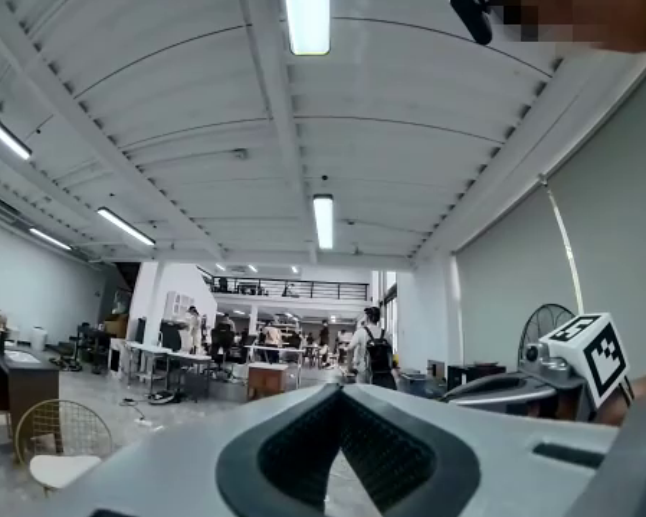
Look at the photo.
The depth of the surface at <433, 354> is 3.0 meters.
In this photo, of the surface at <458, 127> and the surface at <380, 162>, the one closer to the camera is the surface at <458, 127>.
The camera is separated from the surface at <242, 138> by 1.9 meters.
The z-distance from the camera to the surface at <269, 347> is 4.2 meters.
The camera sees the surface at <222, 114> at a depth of 1.6 meters.
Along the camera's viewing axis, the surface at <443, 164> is 2.0 meters out.
